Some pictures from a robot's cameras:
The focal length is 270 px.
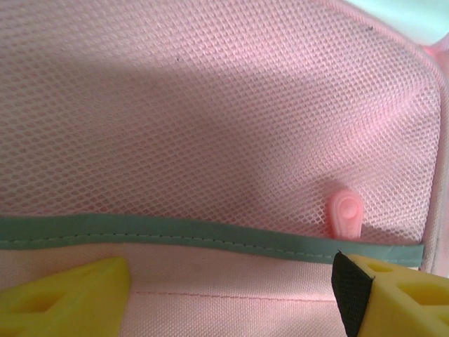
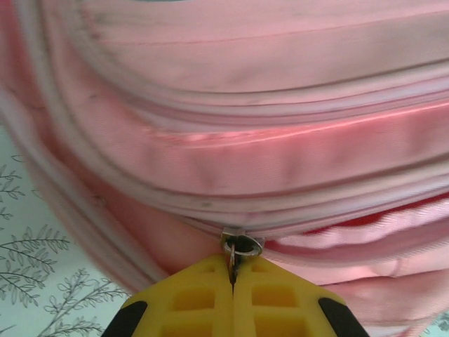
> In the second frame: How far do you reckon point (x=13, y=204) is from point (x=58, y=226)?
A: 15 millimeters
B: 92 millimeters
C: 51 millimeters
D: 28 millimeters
D: 28 millimeters
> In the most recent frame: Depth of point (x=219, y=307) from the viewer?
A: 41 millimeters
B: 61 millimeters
B: 61 millimeters
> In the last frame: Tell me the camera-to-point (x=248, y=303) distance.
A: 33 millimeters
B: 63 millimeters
B: 63 millimeters
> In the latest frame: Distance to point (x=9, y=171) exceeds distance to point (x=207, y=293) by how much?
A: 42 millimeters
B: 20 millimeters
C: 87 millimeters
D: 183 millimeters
C: 87 millimeters
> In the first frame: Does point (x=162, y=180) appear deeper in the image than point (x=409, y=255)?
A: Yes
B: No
B: No
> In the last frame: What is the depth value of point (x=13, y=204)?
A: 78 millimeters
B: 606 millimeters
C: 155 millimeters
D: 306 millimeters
C: 155 millimeters
